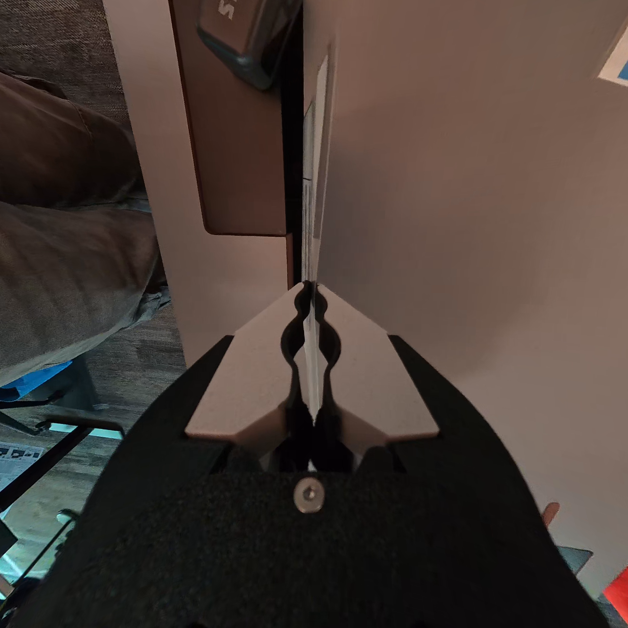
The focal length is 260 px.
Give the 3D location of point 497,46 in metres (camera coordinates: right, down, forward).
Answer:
(0.146, -0.212, 0.209)

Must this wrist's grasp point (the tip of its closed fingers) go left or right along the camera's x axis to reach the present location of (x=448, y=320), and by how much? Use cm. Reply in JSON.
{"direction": "right", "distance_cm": 15.8}

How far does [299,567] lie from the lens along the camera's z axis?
1.62 inches

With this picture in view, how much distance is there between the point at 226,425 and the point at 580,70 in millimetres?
350

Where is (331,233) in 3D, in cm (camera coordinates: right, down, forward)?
(1.9, -8.8, 28.6)

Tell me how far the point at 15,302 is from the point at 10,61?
4.456 feet

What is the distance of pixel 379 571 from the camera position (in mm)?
41

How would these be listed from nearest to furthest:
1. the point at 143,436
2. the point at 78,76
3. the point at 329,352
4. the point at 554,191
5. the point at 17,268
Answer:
1. the point at 143,436
2. the point at 329,352
3. the point at 554,191
4. the point at 17,268
5. the point at 78,76

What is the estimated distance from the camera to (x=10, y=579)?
296.5 centimetres

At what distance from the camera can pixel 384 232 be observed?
0.278 m

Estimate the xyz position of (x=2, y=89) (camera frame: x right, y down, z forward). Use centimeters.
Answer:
(-44.8, -32.3, 37.9)

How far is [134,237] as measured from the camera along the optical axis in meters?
0.470

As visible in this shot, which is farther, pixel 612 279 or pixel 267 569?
pixel 612 279

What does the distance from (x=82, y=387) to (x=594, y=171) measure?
2.228 meters

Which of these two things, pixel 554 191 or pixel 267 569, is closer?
pixel 267 569

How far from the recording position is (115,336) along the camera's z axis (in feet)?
4.663

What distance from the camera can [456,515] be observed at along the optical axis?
0.154ft

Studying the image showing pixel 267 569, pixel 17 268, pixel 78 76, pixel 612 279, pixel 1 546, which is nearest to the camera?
pixel 267 569

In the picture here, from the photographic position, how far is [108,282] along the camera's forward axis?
1.315 feet

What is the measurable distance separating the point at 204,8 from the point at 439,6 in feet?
0.581

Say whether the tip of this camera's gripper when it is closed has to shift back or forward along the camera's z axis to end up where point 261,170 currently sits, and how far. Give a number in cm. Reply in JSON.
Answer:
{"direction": "forward", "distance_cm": 11.7}

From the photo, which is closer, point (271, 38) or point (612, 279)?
point (271, 38)

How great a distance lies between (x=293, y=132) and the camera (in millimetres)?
257

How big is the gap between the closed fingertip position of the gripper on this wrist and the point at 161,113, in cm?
26.1

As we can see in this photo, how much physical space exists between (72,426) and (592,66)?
8.561 feet

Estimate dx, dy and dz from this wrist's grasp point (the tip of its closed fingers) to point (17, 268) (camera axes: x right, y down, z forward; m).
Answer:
(-0.338, -0.037, 0.149)

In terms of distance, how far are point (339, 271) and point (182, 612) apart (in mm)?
283
